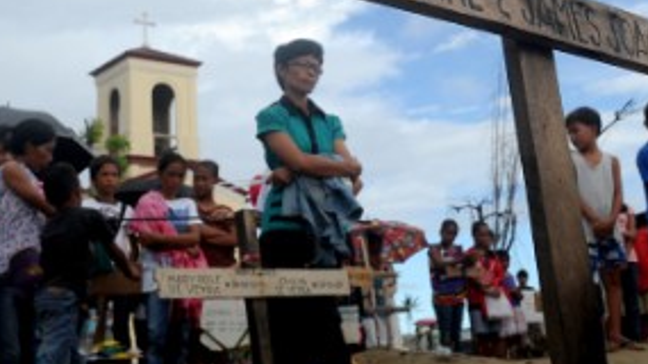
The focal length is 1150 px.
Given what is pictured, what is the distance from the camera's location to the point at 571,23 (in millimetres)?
2913

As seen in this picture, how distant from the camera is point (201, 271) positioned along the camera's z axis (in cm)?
570

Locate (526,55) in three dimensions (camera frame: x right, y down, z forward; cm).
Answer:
(51, -32, 284)

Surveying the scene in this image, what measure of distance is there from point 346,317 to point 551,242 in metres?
3.70

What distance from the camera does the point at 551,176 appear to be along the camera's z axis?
111 inches

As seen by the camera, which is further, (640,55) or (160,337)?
(160,337)

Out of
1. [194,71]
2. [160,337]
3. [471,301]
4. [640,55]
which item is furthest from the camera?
[194,71]

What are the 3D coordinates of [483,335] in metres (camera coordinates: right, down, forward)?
(1.71, 1.65, 12.31)

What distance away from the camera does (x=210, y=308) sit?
22.5 feet

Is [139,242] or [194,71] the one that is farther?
[194,71]

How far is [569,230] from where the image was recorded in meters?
2.81

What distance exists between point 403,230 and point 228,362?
5928 millimetres

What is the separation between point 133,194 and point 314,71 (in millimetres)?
6761

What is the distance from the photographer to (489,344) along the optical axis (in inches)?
487

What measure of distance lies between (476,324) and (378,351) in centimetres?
258

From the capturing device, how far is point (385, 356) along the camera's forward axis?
9543 millimetres

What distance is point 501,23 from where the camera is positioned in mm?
2685

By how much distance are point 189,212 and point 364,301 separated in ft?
9.98

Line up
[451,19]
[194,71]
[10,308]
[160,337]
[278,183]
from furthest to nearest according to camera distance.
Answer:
[194,71] → [160,337] → [10,308] → [278,183] → [451,19]

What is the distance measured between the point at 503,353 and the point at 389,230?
216cm

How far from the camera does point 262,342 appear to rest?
5926mm

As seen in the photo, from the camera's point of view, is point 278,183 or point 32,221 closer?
point 278,183

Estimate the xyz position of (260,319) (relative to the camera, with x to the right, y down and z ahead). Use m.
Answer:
(-0.32, 0.69, 5.84)
